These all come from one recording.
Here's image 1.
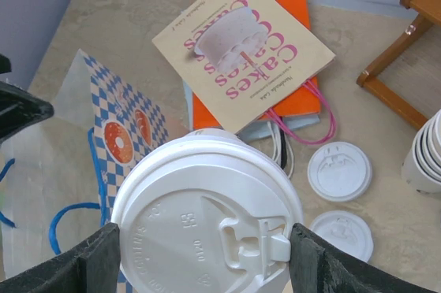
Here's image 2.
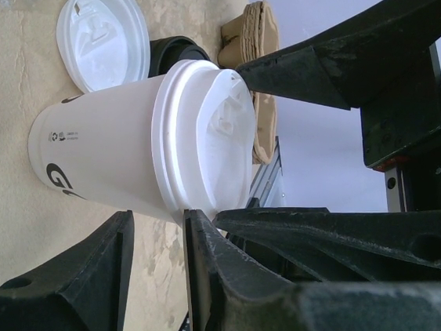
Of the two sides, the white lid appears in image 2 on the left.
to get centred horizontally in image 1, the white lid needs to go left.
